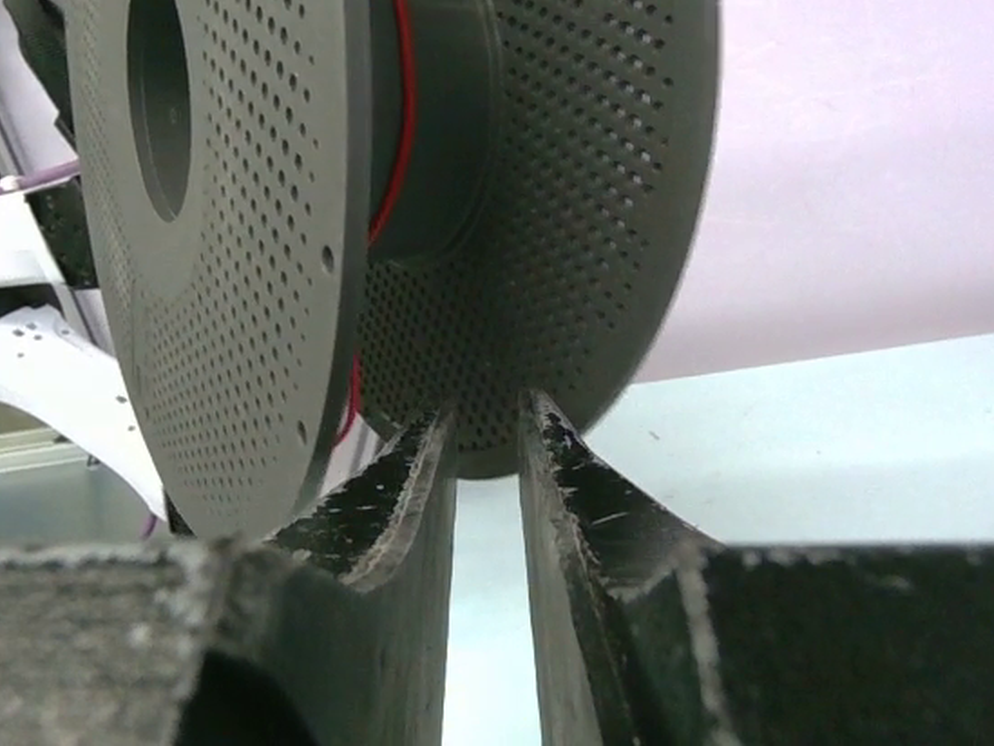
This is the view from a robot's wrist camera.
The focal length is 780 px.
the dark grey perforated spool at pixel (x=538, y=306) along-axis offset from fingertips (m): 0.024
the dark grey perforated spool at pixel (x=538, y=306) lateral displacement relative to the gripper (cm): right 1.1
